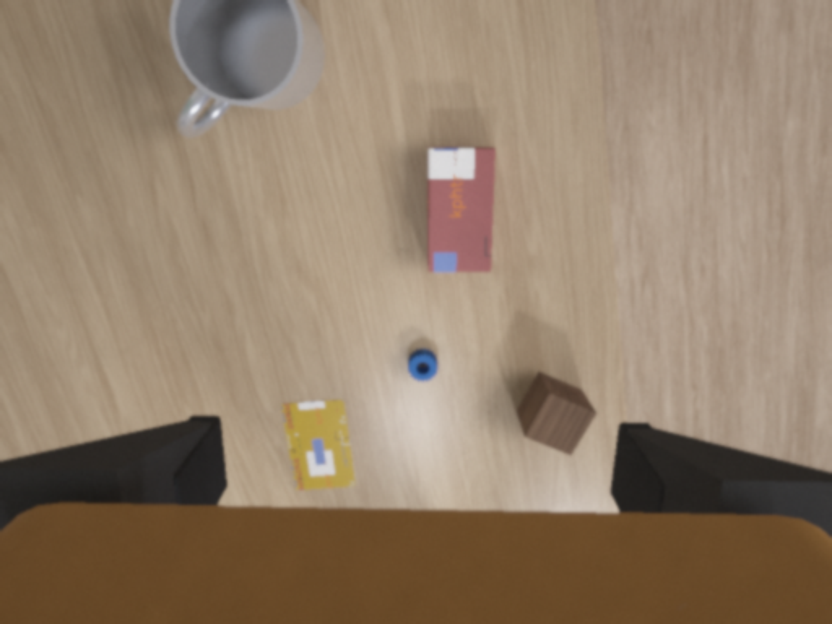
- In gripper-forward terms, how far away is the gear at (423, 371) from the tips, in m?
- About 0.302m
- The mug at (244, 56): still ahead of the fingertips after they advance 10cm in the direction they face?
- Yes
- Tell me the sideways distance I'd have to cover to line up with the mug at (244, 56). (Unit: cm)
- 12.3cm left
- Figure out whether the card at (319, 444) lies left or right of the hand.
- Left
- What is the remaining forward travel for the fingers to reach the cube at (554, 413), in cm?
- About 27.0cm
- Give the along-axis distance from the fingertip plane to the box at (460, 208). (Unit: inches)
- About 10.9in
